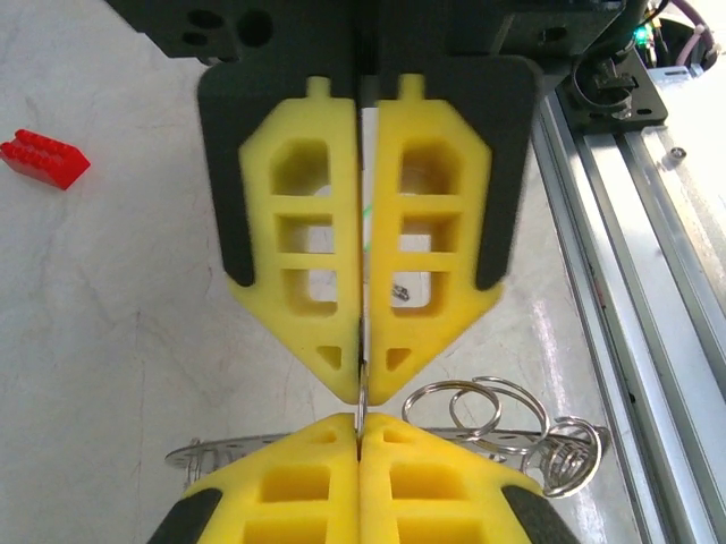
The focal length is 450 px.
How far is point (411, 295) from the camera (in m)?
0.281
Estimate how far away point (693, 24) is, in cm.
39.0
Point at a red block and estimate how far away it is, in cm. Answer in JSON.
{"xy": [43, 159], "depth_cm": 34.7}
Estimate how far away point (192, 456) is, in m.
0.240
